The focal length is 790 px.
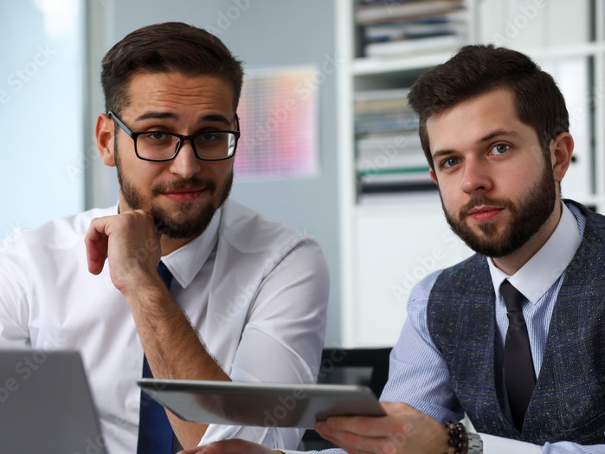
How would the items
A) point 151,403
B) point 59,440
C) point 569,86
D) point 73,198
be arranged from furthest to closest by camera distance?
point 73,198
point 569,86
point 151,403
point 59,440

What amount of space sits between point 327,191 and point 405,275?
845 mm

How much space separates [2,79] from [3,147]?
0.84 ft

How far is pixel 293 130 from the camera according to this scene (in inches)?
133

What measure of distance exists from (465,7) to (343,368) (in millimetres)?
1333

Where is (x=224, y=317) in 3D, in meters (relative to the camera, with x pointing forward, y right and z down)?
(1.53, -0.15, 0.17)

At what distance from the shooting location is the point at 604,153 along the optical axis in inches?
89.1

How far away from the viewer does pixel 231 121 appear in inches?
61.9

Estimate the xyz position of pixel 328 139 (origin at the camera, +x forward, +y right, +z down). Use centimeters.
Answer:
(333, 11, -37)

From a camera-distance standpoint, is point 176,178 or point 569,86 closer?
point 176,178

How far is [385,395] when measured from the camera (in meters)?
1.47

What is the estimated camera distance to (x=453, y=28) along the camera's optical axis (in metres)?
2.47

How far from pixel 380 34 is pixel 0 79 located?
1453 mm

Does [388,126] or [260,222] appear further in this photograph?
[388,126]

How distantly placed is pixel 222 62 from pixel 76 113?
1934 mm

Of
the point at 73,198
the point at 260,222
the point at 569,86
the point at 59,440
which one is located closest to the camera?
the point at 59,440

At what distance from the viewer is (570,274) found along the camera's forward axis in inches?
51.5

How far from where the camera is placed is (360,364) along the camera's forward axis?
1689 millimetres

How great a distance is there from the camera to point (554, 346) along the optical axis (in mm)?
1274

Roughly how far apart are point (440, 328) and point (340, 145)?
1.30m

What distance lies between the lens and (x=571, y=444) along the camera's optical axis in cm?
107

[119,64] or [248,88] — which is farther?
[248,88]

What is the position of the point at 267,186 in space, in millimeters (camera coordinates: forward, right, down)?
(3438, -152, -173)
